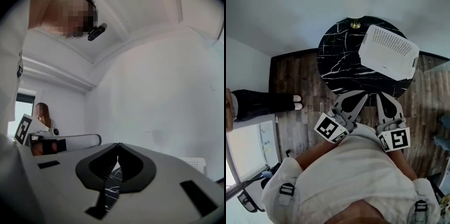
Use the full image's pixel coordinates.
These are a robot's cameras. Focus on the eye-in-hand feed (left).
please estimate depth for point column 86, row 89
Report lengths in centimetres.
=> About 150.3 cm.
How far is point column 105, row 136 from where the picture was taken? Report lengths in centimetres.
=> About 111.6 cm.
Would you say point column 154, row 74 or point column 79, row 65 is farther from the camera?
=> Point column 79, row 65.
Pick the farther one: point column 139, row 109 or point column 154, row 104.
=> Point column 139, row 109.
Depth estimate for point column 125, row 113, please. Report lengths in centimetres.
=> About 92.1 cm.
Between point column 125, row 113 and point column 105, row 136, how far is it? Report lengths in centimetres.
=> About 55.2 cm.
